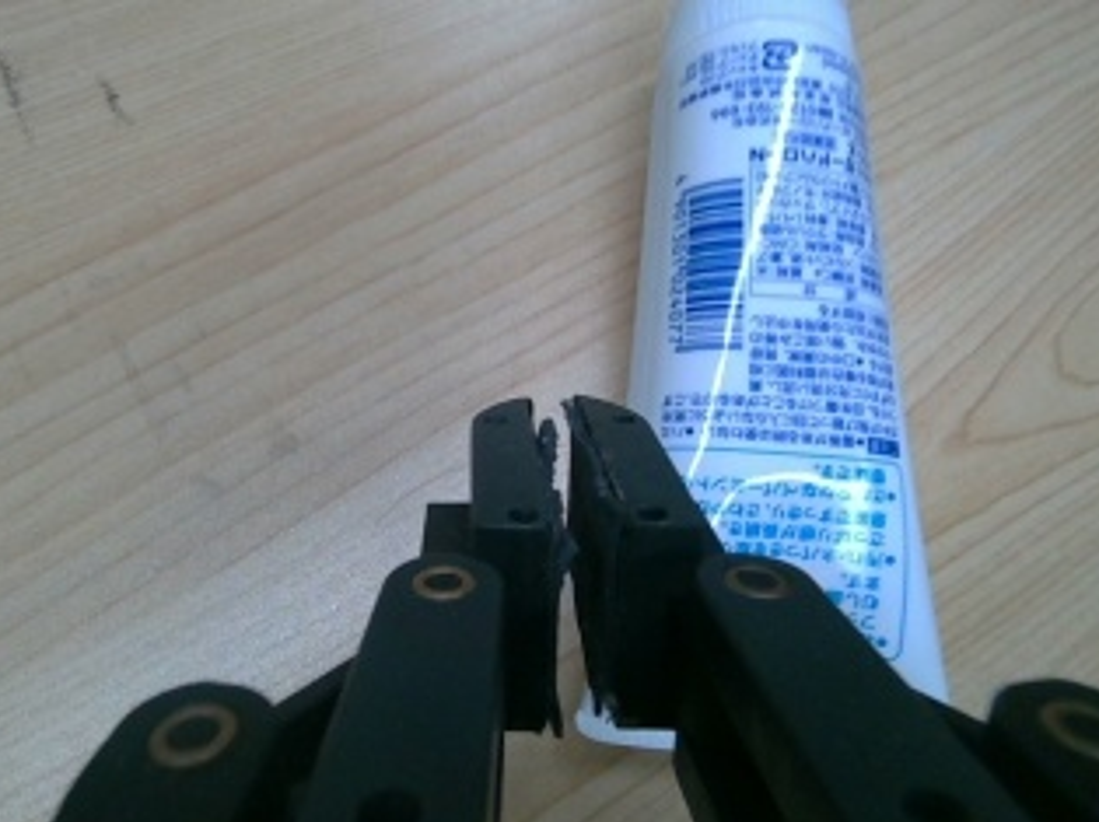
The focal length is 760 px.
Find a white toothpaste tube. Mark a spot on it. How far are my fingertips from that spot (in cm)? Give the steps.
Where the fingertips would meet: at (537, 470), depth ≈ 11.4 cm
White toothpaste tube: at (771, 299), depth ≈ 12.9 cm
Ahead = object depth - fingertip depth = 12.9 - 11.4 = 1.5 cm
Right of the fingertips ≈ 4.1 cm
Down from the fingertips ≈ -2.8 cm
Total distance = √(ahead² + right² + down²) = √(1.5² + 4.1² + (-2.8)²) = 5.2 cm
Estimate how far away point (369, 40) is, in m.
0.190
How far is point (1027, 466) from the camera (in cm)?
14.8
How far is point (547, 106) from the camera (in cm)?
18.2
